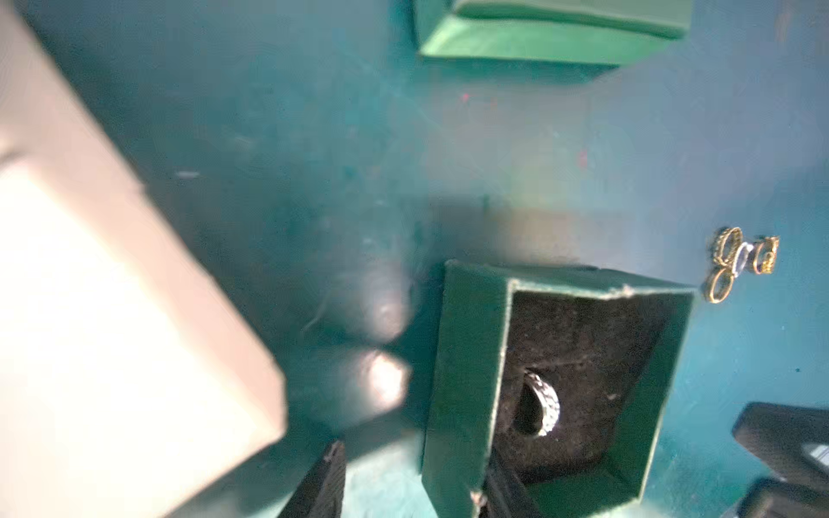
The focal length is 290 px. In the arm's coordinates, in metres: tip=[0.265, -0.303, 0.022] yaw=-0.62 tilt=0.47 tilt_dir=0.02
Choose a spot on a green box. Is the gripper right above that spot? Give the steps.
Green box: pixel (479, 290)
Spot straight below the gripper: (400, 420)
Offset right in the picture ≈ 0.017 m
Offset up in the picture ≈ 0.047 m
Picture right, in the arm's axes = (cos(yaw), sin(yaw)) = (cos(-0.62), sin(-0.62)) = (0.814, -0.581)
Picture up, in the arm's axes = (-sin(yaw), cos(yaw)) = (0.581, 0.814)
Move = offset right * picture right + offset up * picture up = 0.017 * (0.814, -0.581) + 0.047 * (0.581, 0.814) = (0.041, 0.028) m
Goal = tip + move = (0.265, -0.303) + (0.041, 0.028) = (0.306, -0.275) m
Length of the move = sqrt(0.041^2 + 0.028^2) = 0.050 m
Lined up (within 0.02 m)? 0.050 >= 0.02, so no
